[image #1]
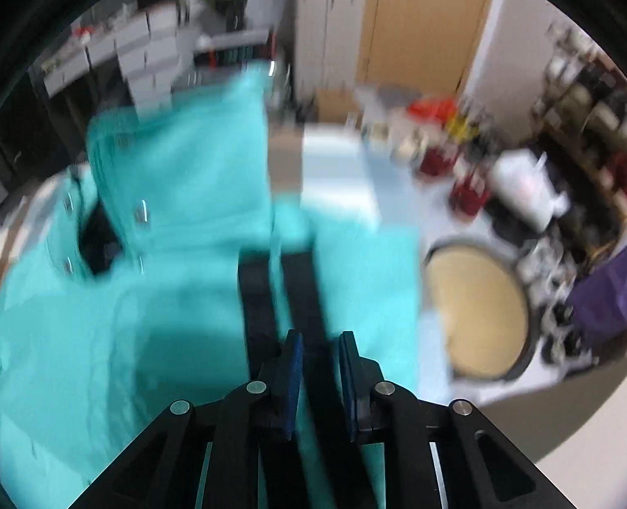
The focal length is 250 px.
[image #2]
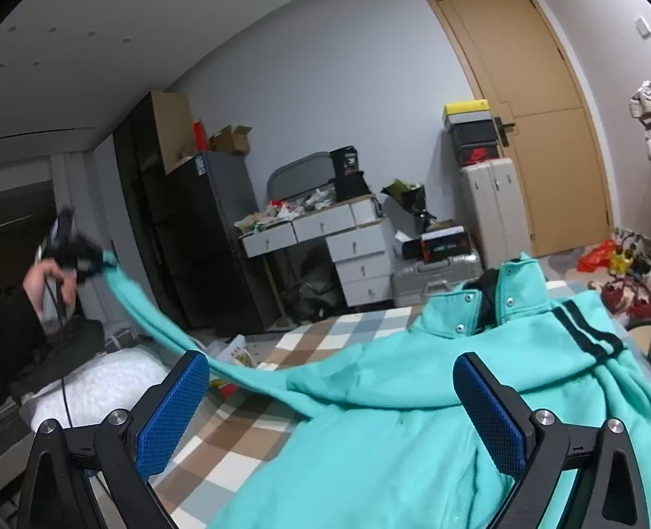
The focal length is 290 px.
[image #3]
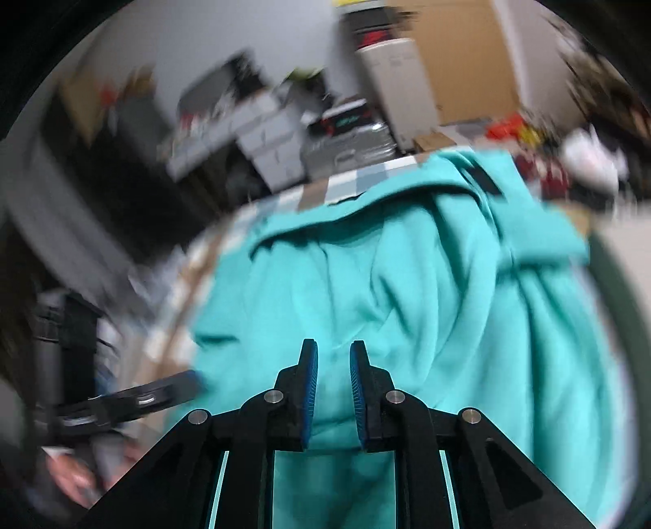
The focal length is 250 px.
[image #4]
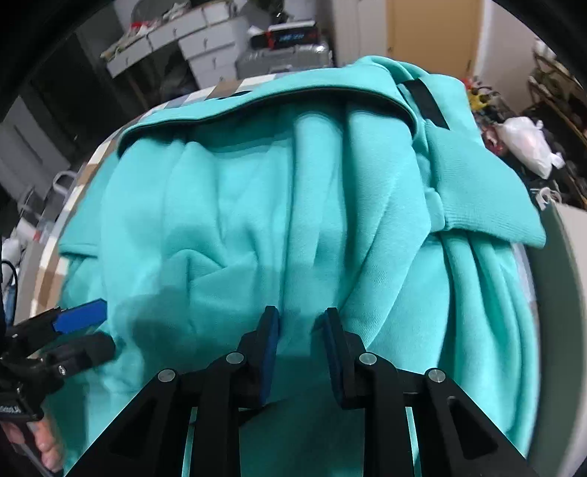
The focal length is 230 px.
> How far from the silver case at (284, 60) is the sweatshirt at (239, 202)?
103.3cm
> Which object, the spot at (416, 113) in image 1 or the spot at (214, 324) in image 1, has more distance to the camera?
The spot at (416, 113) in image 1
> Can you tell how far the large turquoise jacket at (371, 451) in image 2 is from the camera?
23.5cm
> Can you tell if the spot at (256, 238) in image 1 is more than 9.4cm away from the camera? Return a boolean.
True
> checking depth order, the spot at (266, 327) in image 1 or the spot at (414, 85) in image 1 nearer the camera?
The spot at (266, 327) in image 1
